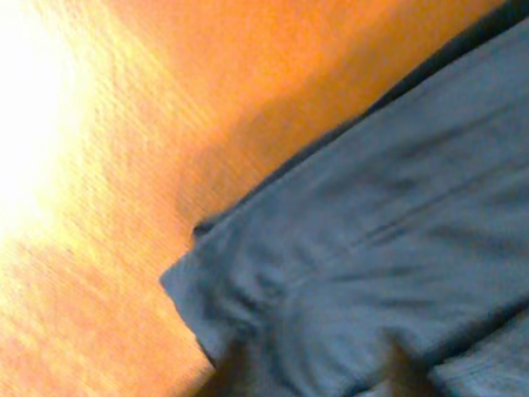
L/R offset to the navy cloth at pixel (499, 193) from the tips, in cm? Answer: Right: 7.3 cm.
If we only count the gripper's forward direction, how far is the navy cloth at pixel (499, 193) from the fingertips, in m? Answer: Roughly 0.071 m.
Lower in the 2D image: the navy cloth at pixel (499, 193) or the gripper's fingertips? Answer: The gripper's fingertips.
